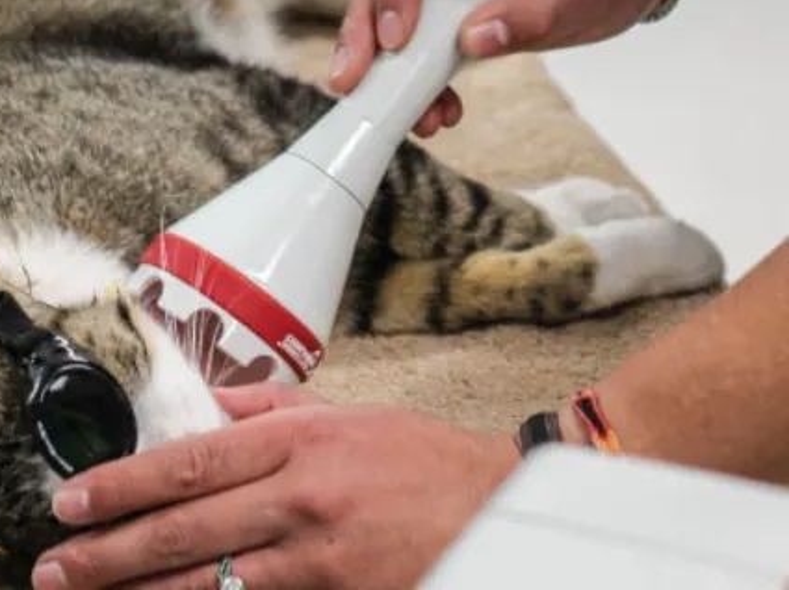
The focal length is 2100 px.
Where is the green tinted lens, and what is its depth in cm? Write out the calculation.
Pixel: (84, 420)
Edge pixels: (60, 373), (106, 461)
Size in the image = √((106 - 60)² + (461 - 373)²) = 99 px
Real size ≈ 3.4 cm
Depth = focal length · real size / size in the image = 2100 · 3.4 / 99 = 72.1 cm
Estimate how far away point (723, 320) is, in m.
0.731
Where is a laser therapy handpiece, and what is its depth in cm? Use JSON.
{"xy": [331, 171], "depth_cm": 81.4}
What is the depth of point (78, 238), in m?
0.904
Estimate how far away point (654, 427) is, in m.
0.733
